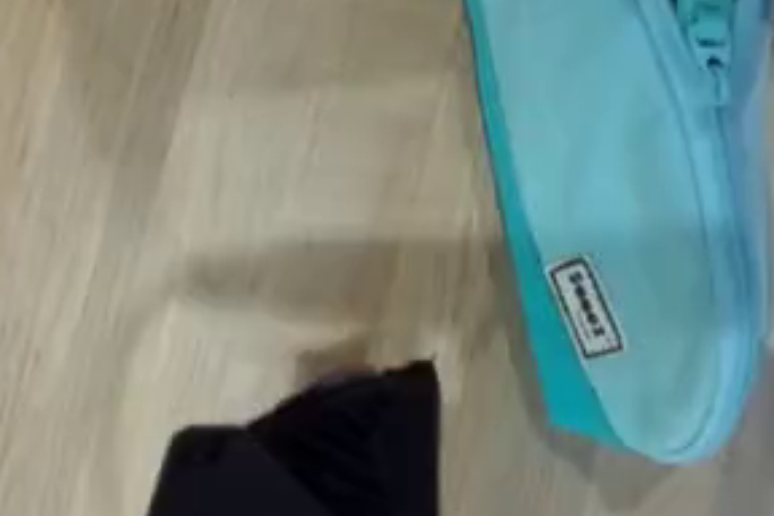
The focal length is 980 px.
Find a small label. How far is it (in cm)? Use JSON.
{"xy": [573, 278], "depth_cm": 31.7}
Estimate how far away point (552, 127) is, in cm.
30.9
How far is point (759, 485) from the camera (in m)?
0.360
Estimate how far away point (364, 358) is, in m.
0.360
